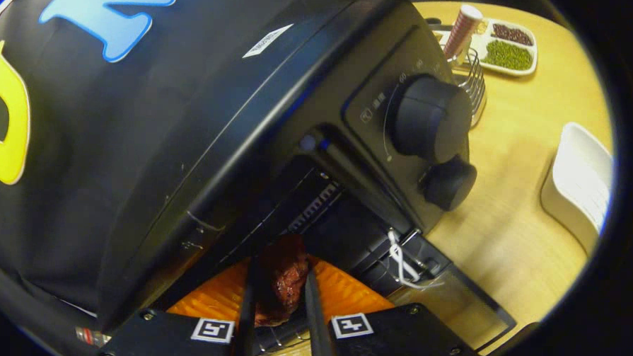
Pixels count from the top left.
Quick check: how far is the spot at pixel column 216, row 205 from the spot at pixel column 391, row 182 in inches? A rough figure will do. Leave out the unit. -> 3
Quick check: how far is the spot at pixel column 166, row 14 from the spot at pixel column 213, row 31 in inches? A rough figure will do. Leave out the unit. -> 4
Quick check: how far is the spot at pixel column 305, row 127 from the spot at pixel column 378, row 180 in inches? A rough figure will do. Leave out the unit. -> 2
